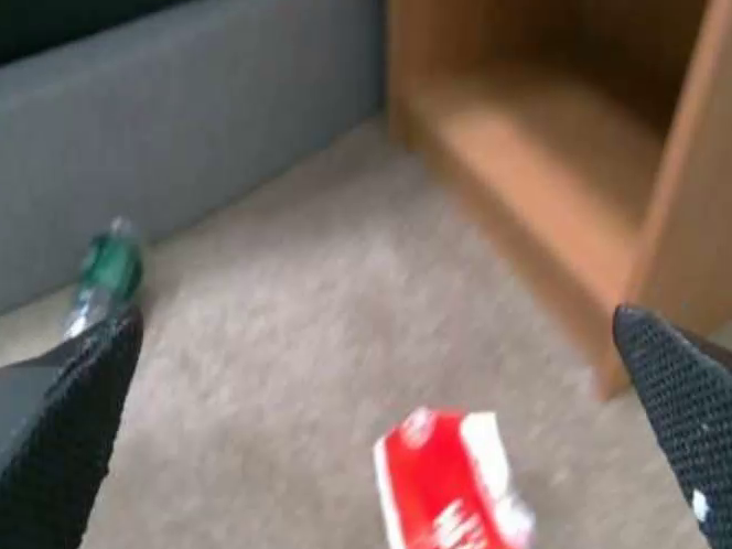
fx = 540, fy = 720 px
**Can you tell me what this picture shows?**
A blurry view from between two dark gripper fingers shows a beige carpet with a red-and-white packet and a clear bottle with a green label on it, beside a grey panel and an open wooden shelf unit.

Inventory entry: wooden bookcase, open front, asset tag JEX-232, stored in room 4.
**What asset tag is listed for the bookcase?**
The asset tag is JEX-232.

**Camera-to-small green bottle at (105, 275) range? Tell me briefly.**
Close to 52.5 centimeters.

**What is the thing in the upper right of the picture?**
It is an open wooden shelf unit or cabinet.

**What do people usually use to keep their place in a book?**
A bookmark.

